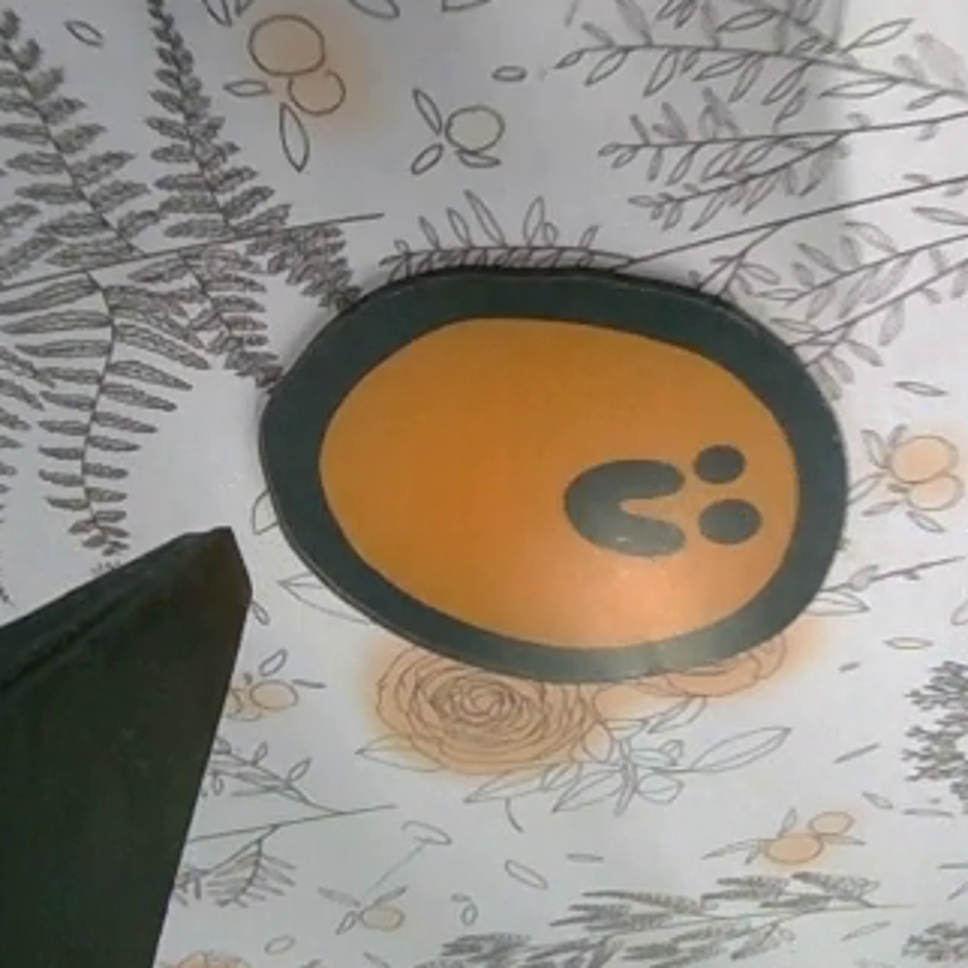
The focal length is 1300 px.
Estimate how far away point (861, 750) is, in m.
0.246
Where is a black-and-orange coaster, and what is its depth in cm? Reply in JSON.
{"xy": [545, 437], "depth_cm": 19.2}
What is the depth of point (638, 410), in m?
0.189
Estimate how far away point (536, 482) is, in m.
0.197
